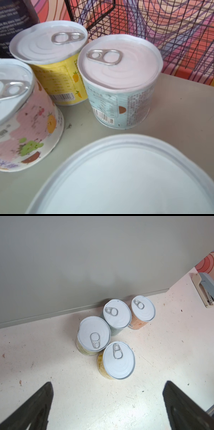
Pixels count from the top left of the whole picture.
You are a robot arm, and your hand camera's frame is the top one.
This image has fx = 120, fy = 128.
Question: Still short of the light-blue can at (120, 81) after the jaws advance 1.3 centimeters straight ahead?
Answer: Yep.

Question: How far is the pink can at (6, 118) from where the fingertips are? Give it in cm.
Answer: About 8.7 centimeters.

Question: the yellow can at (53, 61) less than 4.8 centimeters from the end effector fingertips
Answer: Nope.

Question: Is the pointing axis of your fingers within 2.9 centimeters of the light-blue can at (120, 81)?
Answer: Nope.

